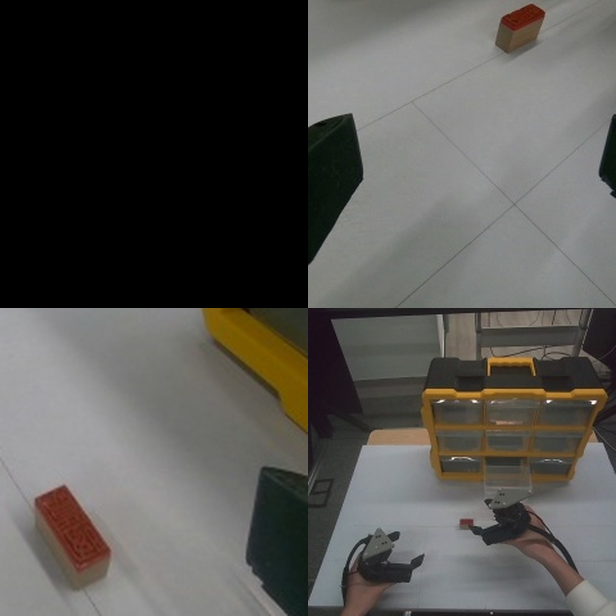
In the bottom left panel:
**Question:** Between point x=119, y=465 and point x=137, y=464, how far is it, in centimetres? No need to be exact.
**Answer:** approx. 1 cm

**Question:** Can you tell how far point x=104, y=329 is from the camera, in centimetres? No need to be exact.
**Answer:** approx. 29 cm

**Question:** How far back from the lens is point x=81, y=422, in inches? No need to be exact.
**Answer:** approx. 9 in

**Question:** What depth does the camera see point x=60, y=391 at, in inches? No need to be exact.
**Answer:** approx. 10 in

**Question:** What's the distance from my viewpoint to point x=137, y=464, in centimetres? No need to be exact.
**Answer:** approx. 23 cm

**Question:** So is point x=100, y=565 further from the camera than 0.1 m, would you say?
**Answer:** yes

